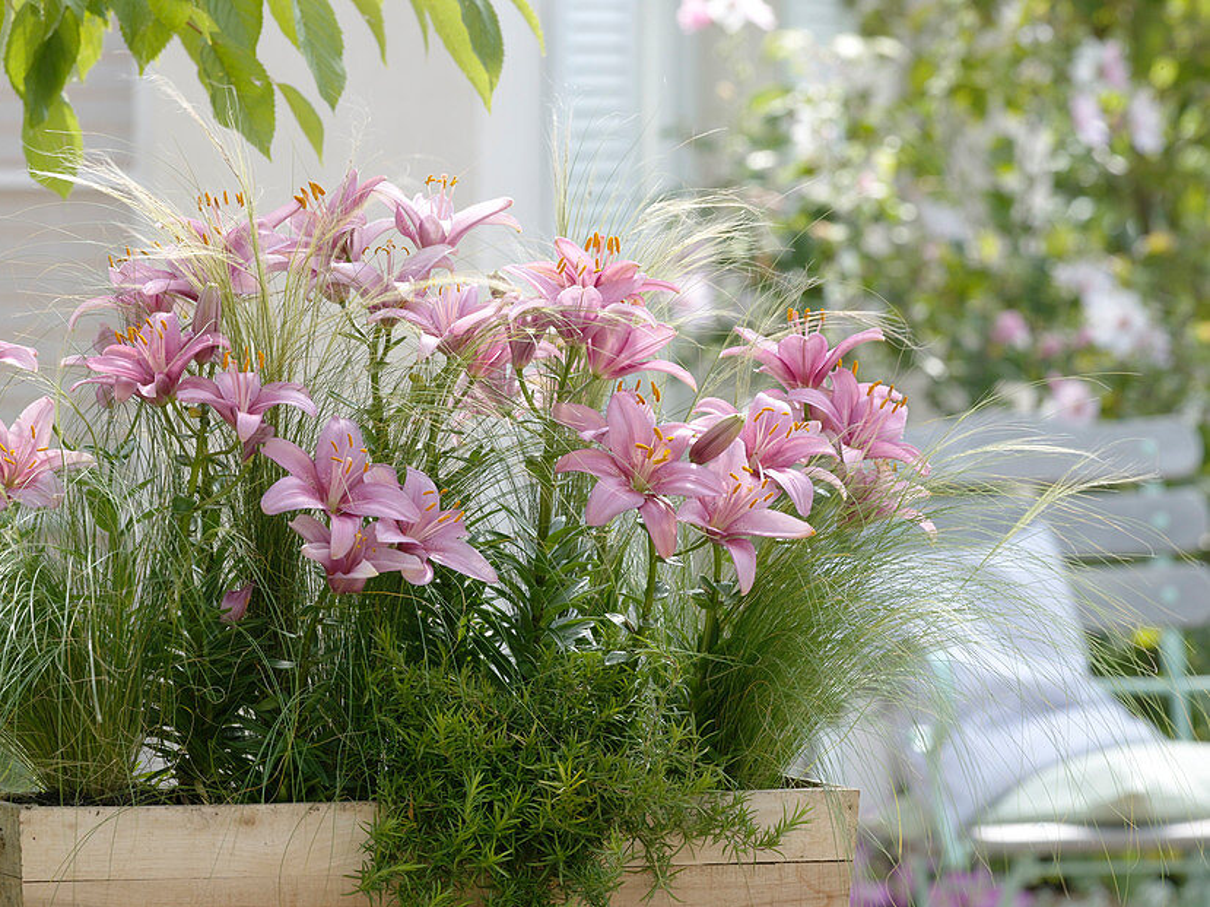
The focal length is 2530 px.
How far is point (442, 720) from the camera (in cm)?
169.2
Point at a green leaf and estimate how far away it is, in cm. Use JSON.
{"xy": [54, 146], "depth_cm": 203.6}
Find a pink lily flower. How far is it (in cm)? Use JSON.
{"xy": [588, 276], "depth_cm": 176.7}
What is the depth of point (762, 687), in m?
1.822
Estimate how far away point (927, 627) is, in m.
1.845
